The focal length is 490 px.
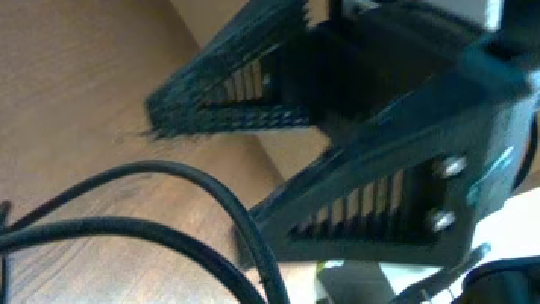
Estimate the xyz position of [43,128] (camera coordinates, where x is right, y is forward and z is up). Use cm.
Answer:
(-23.9, 54.4, 2.4)

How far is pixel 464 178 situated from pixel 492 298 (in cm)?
28.1

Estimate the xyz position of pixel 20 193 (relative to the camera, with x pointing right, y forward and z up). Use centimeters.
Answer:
(-23.5, 48.4, -4.0)

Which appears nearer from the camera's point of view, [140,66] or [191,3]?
[140,66]

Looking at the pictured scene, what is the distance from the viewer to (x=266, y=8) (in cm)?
19.4

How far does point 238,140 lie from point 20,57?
0.440 metres

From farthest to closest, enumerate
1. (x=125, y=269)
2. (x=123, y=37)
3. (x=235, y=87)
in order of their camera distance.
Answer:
(x=123, y=37), (x=125, y=269), (x=235, y=87)

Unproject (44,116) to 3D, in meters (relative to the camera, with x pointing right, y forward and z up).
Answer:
(-0.241, 0.554, 0.037)

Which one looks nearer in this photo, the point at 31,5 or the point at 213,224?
the point at 31,5

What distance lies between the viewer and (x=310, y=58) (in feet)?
0.688

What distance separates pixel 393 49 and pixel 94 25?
2.056 ft

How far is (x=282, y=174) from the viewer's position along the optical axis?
1042 millimetres

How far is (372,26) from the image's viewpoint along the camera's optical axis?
17.1 centimetres

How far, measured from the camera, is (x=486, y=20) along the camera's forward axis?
156 mm

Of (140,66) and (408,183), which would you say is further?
(140,66)

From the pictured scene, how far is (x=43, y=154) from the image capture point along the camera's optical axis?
1.732 ft

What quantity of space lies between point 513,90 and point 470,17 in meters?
0.046

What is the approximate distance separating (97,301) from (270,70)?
1.276ft

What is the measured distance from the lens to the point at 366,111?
0.196 meters

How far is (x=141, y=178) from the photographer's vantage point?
647mm

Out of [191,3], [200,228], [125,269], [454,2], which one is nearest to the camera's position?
[454,2]

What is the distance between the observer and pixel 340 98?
0.209m

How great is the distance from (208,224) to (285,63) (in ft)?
1.807
